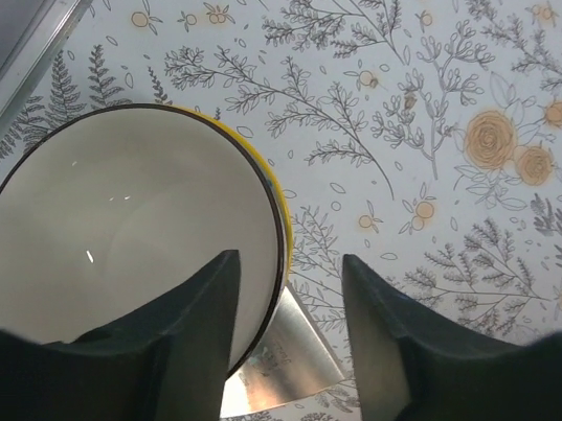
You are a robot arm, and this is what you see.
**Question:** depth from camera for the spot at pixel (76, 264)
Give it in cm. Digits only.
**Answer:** 17.8

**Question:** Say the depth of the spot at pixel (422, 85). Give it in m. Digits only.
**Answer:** 0.259

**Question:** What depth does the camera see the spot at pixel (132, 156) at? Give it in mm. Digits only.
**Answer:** 166

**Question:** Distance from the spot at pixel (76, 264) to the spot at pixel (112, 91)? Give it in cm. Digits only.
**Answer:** 10.3

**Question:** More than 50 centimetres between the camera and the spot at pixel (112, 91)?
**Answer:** no

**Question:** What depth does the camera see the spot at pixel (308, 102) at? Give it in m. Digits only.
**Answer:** 0.248

